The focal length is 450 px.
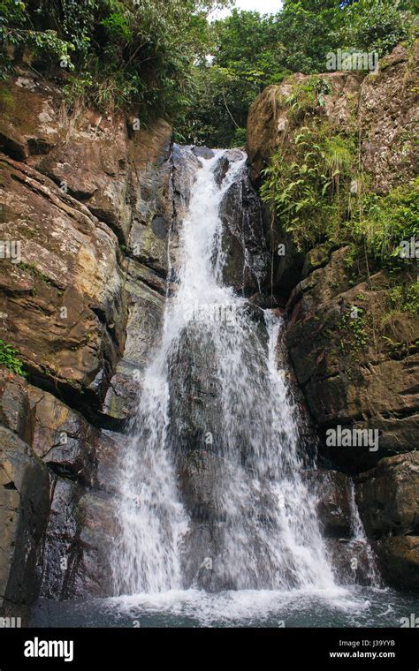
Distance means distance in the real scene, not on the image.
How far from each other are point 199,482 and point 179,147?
36.6 feet

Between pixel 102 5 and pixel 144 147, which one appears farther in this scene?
pixel 144 147

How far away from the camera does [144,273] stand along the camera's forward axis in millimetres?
11305

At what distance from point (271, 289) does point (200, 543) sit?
21.2 feet

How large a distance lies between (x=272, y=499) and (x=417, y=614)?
2792 millimetres

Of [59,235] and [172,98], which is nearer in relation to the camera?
[59,235]

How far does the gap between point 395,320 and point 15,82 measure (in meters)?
9.18

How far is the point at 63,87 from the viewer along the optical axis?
33.3 feet

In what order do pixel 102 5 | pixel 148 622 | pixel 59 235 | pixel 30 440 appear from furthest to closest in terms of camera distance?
pixel 102 5
pixel 59 235
pixel 30 440
pixel 148 622

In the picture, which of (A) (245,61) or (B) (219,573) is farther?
(A) (245,61)

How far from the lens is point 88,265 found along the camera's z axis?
346 inches

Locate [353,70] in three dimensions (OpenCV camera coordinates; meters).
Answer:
(3.69, -6.82, 11.46)

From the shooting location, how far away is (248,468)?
8.36m

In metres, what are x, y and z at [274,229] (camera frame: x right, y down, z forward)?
(1.67, -2.71, 11.45)

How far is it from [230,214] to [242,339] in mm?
4380

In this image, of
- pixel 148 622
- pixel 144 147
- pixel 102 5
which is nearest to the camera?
pixel 148 622

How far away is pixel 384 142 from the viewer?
9.68 m

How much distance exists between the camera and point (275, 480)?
331 inches

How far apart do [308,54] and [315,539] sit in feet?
61.2

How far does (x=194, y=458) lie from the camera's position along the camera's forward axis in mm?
8055

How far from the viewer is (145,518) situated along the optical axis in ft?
24.1

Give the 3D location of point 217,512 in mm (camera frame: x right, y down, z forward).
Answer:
(126, 2965, 7465)

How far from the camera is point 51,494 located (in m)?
6.57
